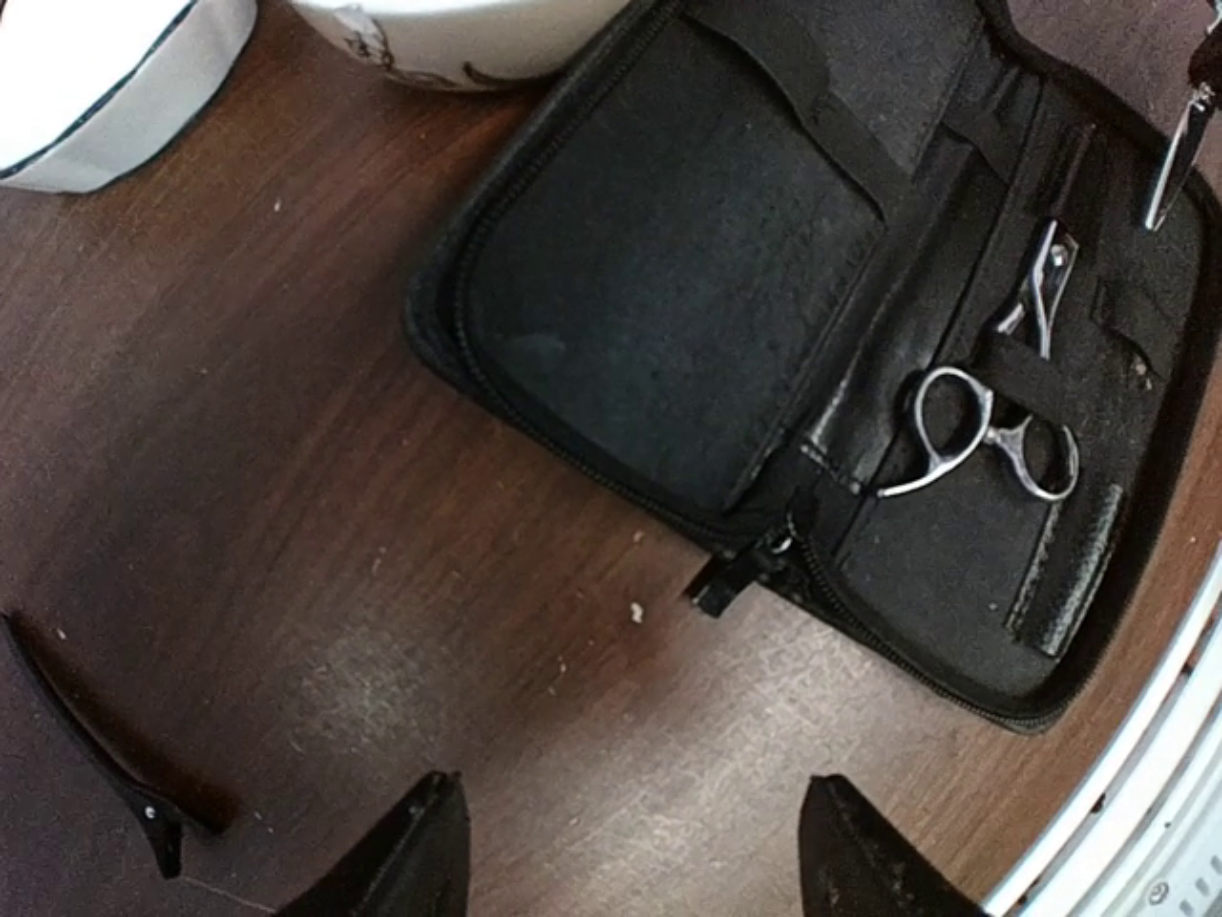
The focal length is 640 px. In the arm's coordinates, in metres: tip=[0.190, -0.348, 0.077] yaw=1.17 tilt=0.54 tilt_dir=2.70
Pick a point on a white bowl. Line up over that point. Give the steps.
White bowl: at (426, 42)
Where the gripper would land: (626, 710)
Error right in the picture ≈ -0.048 m
Error up in the picture ≈ 0.154 m
Picture right, in the arm's axes = (cos(yaw), sin(yaw)) = (cos(1.17), sin(1.17)) = (0.390, 0.921)
Picture up, in the arm's axes = (-sin(yaw), cos(yaw)) = (-0.921, 0.390)
Move = error right × picture right + error up × picture up = -0.048 × (0.390, 0.921) + 0.154 × (-0.921, 0.390) = (-0.161, 0.016) m
Target = tip + move = (0.190, -0.348) + (-0.161, 0.016) = (0.029, -0.332) m
Distance to move = √((-0.161)² + 0.016²) = 0.162 m
Lined up to begin with (within 0.02 m)? 0.162 ≥ 0.02, so no
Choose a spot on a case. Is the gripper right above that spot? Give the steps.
Case: at (774, 209)
Where the gripper would land: (626, 710)
Error right in the picture ≈ 0.034 m
Error up in the picture ≈ 0.123 m
Picture right, in the arm's axes = (cos(yaw), sin(yaw)) = (cos(1.17), sin(1.17)) = (0.390, 0.921)
Picture up, in the arm's axes = (-sin(yaw), cos(yaw)) = (-0.921, 0.390)
Move = error right × picture right + error up × picture up = 0.034 × (0.390, 0.921) + 0.123 × (-0.921, 0.390) = (-0.100, 0.079) m
Target = tip + move = (0.190, -0.348) + (-0.100, 0.079) = (0.090, -0.269) m
Distance to move = √((-0.100)² + 0.079²) = 0.127 m
Lined up (within 0.02 m)? 0.127 ≥ 0.02, so no
